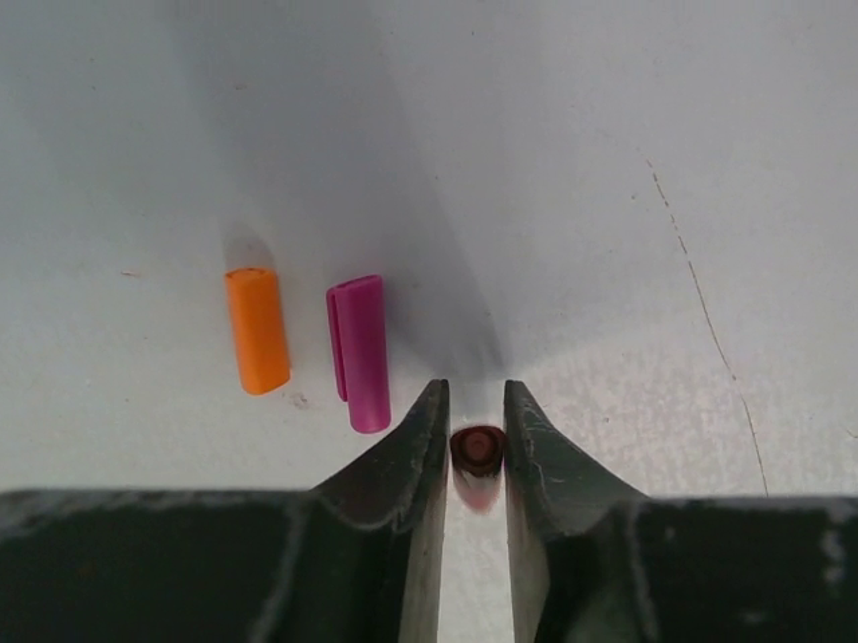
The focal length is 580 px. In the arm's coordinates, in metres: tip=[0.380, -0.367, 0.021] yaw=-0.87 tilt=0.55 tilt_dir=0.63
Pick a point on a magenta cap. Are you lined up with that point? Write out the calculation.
Magenta cap: at (354, 298)
Where the gripper would land: (476, 377)
Gap right in the picture ≈ -0.029 m
Gap up in the picture ≈ 0.026 m
Picture right, in the arm's axes = (cos(yaw), sin(yaw)) = (cos(-0.87), sin(-0.87)) = (0.645, -0.764)
Picture up, in the arm's axes = (-sin(yaw), cos(yaw)) = (0.764, 0.645)
Move = gap right * picture right + gap up * picture up = -0.029 * (0.645, -0.764) + 0.026 * (0.764, 0.645) = (0.001, 0.039) m
New position = tip + move = (0.380, -0.367) + (0.001, 0.039) = (0.381, -0.328) m
Distance to move = sqrt(0.001^2 + 0.039^2) = 0.039 m
Lined up (within 0.02 m)? 0.039 >= 0.02, so no
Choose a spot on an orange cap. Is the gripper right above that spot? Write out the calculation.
Orange cap: at (251, 281)
Where the gripper would land: (476, 377)
Gap right in the picture ≈ -0.054 m
Gap up in the picture ≈ 0.030 m
Picture right, in the arm's axes = (cos(yaw), sin(yaw)) = (cos(-0.87), sin(-0.87)) = (0.645, -0.764)
Picture up, in the arm's axes = (-sin(yaw), cos(yaw)) = (0.764, 0.645)
Move = gap right * picture right + gap up * picture up = -0.054 * (0.645, -0.764) + 0.030 * (0.764, 0.645) = (-0.012, 0.061) m
New position = tip + move = (0.380, -0.367) + (-0.012, 0.061) = (0.368, -0.306) m
Distance to move = sqrt((-0.012)^2 + 0.061^2) = 0.062 m
Lined up (within 0.02 m)? 0.062 >= 0.02, so no
